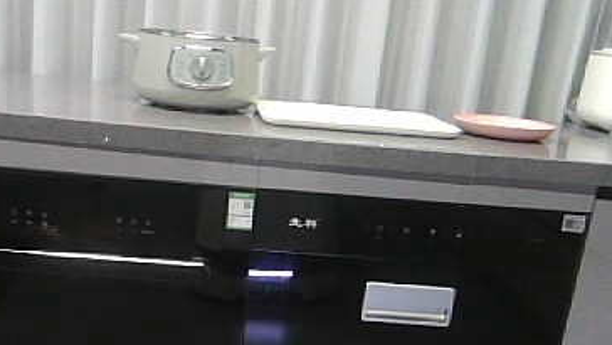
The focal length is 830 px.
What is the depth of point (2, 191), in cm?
137.5
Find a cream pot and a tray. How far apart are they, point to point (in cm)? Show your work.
Cream pot: pixel (192, 69), depth ≈ 149.6 cm
Tray: pixel (358, 118), depth ≈ 162.2 cm
Offset across the image ≈ 31.9 cm
Depth offset = 162.2 - 149.6 = 12.6 cm
Straight-line distance = √(offset across the image² + depth offset²) = √(31.9² + 12.6²) = 34.3 cm
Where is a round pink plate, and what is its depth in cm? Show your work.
Location: (503, 125)
Edge pixels: (455, 122), (552, 134)
Apparent size = √((552 - 455)² + (134 - 122)²) = 98 px
Actual size ≈ 17.9 cm
Distance = focal length × actual size / apparent size = 830 × 17.9 / 98 = 151.6 cm
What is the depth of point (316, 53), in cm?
192.5
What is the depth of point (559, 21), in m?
1.974
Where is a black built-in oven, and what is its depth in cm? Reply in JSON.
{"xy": [76, 323], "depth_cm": 145.9}
